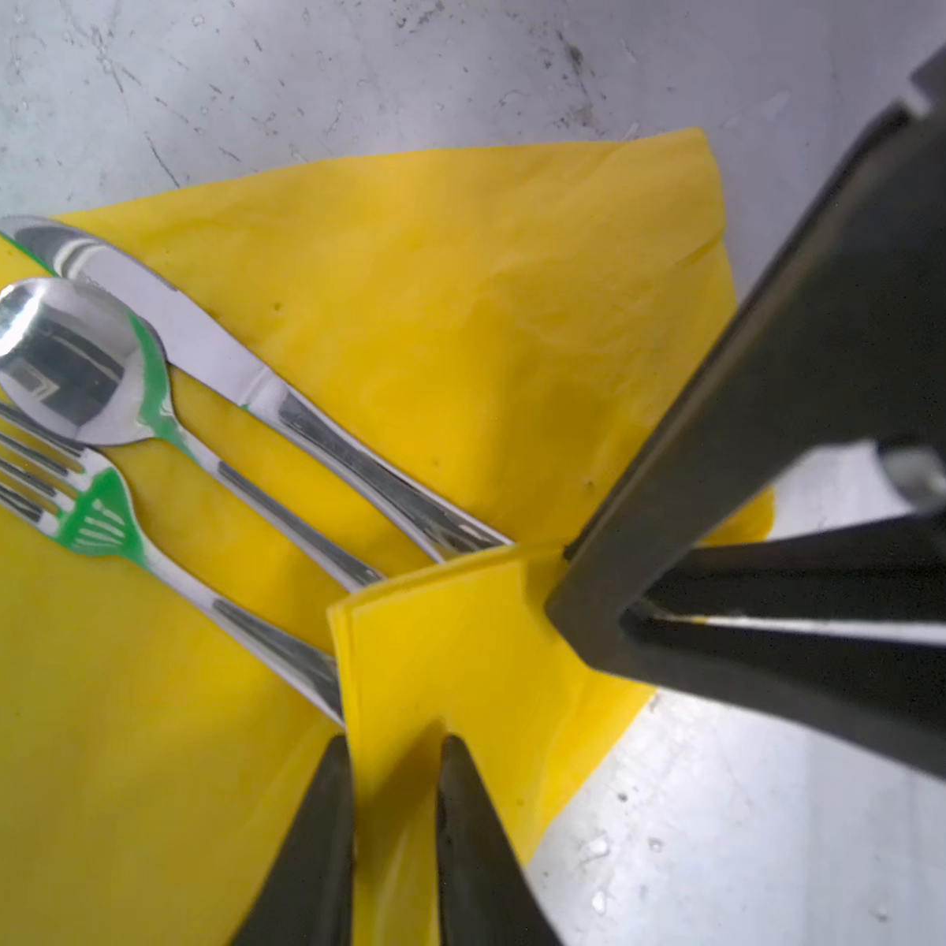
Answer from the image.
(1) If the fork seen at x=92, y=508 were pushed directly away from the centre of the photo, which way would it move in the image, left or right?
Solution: Left
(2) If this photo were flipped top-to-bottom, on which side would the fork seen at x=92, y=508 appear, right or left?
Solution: Left
